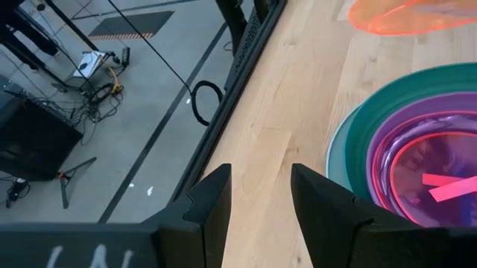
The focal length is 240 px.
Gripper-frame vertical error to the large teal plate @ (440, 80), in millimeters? 21 mm up.
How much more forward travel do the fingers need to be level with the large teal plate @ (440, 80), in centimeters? 19.6 cm.
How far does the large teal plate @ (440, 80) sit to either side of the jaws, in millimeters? 228 mm right.
